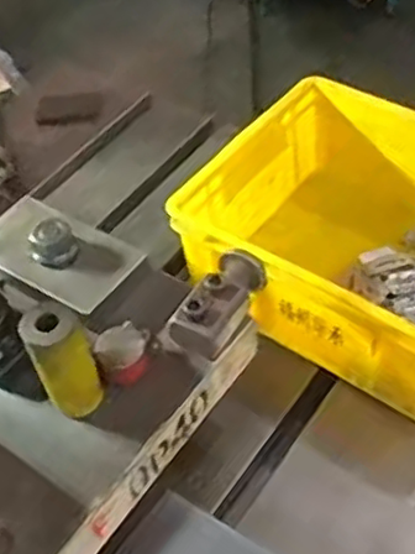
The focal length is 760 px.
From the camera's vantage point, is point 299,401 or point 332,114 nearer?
point 299,401

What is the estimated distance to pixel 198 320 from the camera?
1.968 ft

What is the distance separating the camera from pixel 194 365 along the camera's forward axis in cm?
61.8

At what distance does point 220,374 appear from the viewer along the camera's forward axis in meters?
0.632

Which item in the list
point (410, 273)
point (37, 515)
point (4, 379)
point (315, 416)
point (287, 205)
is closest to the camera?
point (37, 515)

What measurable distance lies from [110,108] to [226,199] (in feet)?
1.103

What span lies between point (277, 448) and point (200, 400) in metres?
0.136

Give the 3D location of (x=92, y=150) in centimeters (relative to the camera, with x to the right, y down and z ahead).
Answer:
(-15.2, -16.6, 101.7)

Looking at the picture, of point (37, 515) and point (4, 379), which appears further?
point (4, 379)

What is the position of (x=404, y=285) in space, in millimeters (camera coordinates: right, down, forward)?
(201, 9, 769)

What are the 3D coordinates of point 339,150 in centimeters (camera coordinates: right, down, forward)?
(15.3, -14.7, 88.6)

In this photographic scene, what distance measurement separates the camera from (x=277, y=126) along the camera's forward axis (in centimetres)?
88.1

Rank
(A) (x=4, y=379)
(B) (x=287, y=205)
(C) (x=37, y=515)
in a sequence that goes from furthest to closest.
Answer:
(B) (x=287, y=205) > (A) (x=4, y=379) > (C) (x=37, y=515)

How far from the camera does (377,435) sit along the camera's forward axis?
70.8 cm

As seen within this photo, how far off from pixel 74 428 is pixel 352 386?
283 millimetres

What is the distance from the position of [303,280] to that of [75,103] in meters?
0.557

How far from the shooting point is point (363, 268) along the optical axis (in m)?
0.813

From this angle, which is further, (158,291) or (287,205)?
(287,205)

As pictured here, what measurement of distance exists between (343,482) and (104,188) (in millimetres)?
471

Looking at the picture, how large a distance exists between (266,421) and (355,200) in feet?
1.073

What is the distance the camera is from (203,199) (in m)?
0.781

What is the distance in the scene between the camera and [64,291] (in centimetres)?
65.5

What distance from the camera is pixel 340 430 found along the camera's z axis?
27.73 inches
